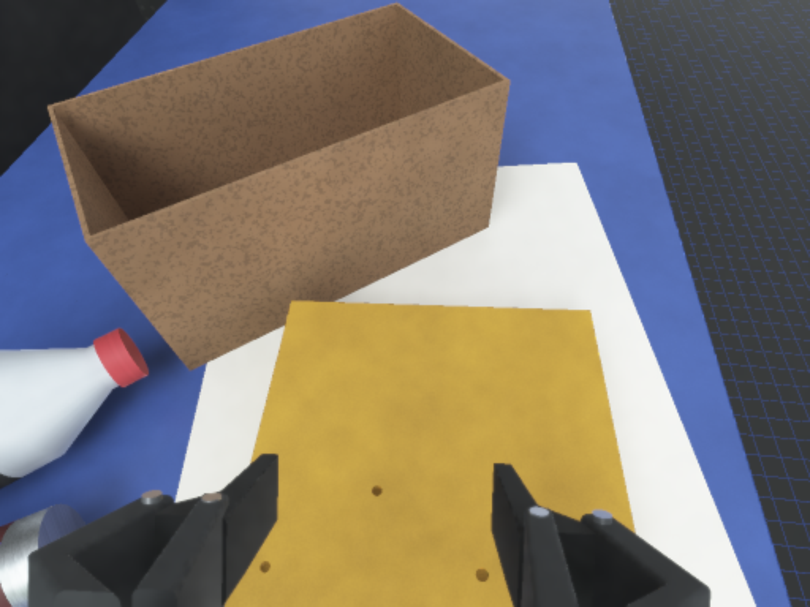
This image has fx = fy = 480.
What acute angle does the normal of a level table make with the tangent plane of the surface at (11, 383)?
58 degrees
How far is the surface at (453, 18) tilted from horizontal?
0 degrees
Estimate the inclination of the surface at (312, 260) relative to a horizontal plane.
90 degrees
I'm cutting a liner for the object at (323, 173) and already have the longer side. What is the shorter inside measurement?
5 inches
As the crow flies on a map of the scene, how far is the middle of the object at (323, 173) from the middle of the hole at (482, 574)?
10 inches
